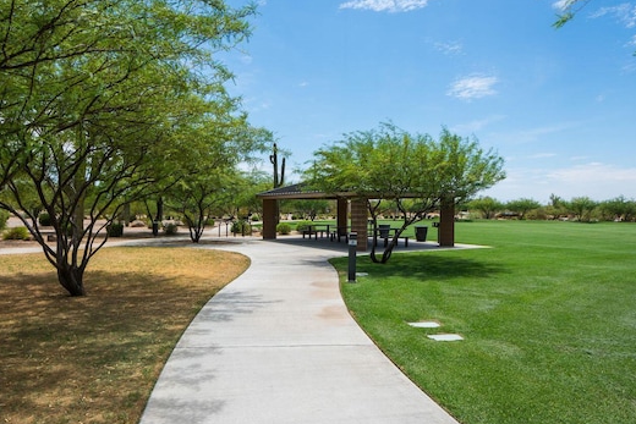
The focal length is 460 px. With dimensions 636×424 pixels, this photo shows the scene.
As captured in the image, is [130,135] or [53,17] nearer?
[53,17]

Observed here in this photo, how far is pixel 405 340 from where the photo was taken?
6.27 meters

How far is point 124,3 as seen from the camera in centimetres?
445

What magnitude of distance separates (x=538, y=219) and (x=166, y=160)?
6123 centimetres

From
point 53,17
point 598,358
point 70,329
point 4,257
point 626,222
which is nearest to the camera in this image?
point 53,17

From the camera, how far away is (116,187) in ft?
39.6

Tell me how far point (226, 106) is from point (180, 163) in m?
1.81

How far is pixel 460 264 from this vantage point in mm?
14973

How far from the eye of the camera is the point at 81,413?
3.98 m

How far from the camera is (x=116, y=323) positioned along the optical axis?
24.0 ft

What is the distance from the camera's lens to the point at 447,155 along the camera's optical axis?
45.3 ft

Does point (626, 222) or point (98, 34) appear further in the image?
point (626, 222)

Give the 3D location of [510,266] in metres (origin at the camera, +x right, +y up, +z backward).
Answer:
(5.82, -1.68, -14.31)

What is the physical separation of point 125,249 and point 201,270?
314 inches

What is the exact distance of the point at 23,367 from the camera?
17.0ft

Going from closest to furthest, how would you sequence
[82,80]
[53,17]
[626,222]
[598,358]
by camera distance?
[53,17] → [82,80] → [598,358] → [626,222]

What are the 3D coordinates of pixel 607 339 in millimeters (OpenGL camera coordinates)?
(4028, -1780, -6652)

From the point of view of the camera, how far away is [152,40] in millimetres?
4497

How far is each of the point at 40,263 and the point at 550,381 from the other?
1535 centimetres

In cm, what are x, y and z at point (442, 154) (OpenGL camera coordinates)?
(358, 166, -1363)

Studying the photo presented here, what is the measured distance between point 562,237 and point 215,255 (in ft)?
65.6

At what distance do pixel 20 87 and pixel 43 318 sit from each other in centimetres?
484

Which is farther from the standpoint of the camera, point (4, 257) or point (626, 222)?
point (626, 222)
